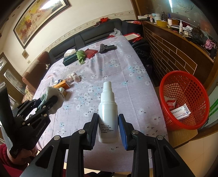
which one closer to camera, the white spray bottle @ (108, 116) or the spot at pixel (43, 73)?
white spray bottle @ (108, 116)
Which lies at a shorter distance from the camera: the spot at pixel (49, 87) or the spot at pixel (175, 104)?
spot at pixel (49, 87)
Is the spot at pixel (178, 101) more remote from the camera than the spot at pixel (62, 43)? True or false?
false
Is the distance from the camera to the spot at pixel (139, 25) smaller than the distance from the camera to the spot at pixel (62, 130)? True or false?
false
